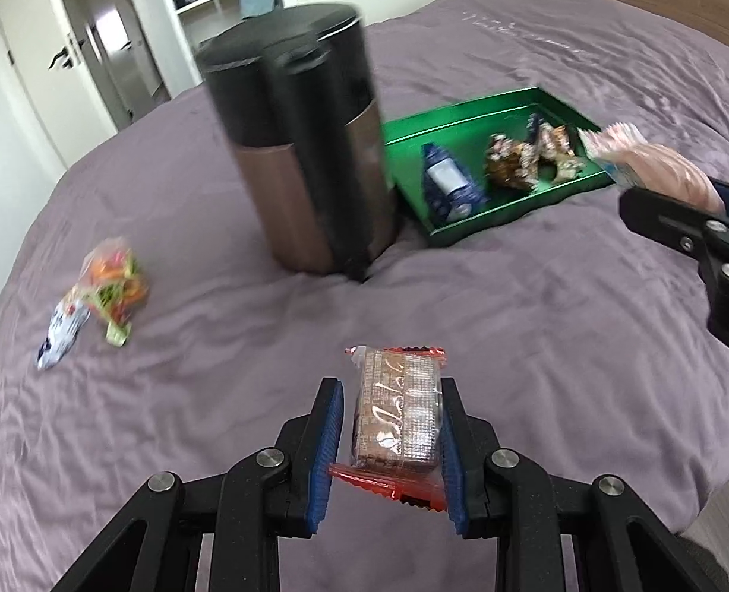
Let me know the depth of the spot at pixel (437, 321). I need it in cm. 27.3 centimeters
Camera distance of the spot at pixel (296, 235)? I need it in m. 0.311 meters
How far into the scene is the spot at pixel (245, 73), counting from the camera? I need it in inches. 7.3 inches
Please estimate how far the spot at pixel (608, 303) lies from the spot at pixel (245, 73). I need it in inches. 12.3 inches
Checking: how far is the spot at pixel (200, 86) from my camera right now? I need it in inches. 37.3 inches
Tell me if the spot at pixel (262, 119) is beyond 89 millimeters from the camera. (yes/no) Yes
